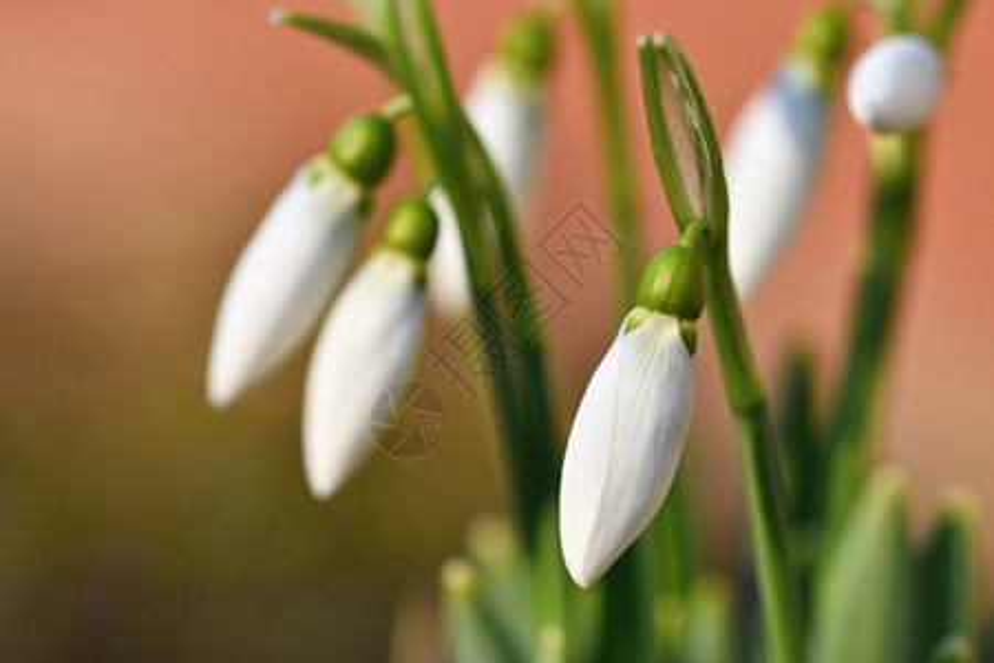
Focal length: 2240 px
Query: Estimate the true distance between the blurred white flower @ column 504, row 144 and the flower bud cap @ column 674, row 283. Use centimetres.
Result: 6.8 centimetres
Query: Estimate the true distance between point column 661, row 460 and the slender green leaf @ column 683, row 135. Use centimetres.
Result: 2.4 centimetres
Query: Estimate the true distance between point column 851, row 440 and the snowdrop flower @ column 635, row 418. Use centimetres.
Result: 6.8 centimetres
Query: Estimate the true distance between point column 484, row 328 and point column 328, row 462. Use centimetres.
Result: 1.8 centimetres
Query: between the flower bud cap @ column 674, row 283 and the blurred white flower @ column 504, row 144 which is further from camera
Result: the blurred white flower
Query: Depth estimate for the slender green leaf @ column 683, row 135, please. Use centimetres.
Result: 16.2 centimetres
